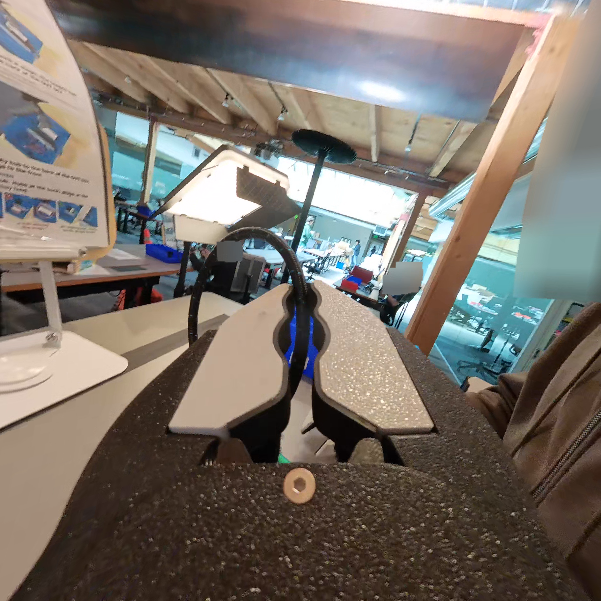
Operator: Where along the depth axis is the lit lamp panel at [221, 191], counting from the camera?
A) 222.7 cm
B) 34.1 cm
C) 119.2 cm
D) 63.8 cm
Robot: D
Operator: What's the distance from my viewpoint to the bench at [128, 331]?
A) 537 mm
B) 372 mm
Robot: A
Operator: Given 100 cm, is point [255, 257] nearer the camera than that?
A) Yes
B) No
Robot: B
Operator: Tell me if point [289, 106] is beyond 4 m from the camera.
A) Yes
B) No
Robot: A
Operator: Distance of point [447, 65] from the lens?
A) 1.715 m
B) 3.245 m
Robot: A
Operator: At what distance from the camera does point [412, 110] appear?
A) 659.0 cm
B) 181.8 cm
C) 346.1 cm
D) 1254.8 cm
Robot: B
